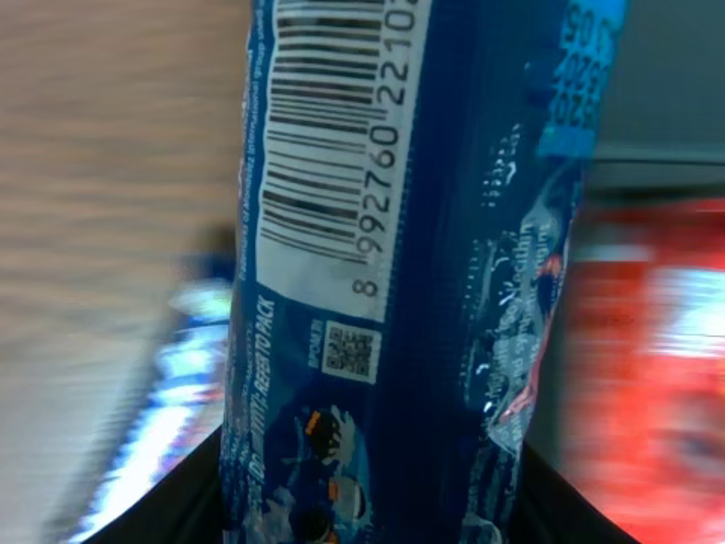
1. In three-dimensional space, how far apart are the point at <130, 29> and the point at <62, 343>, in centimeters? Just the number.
12.4
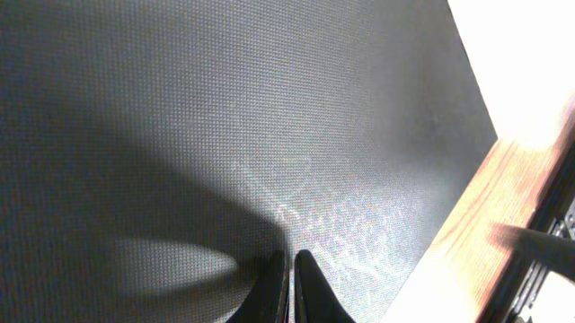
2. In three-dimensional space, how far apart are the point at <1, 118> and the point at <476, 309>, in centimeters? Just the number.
43.4
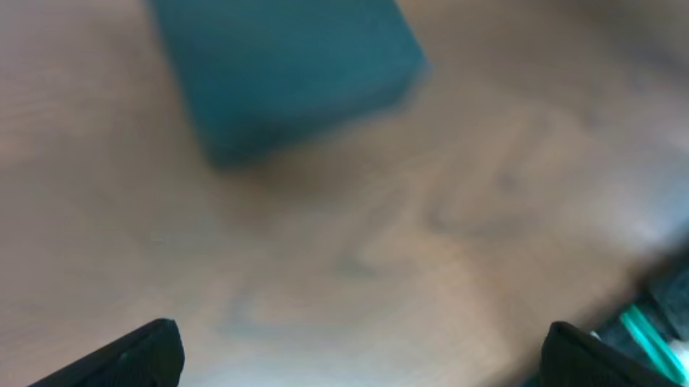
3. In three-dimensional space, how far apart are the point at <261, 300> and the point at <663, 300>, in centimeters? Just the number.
38.5
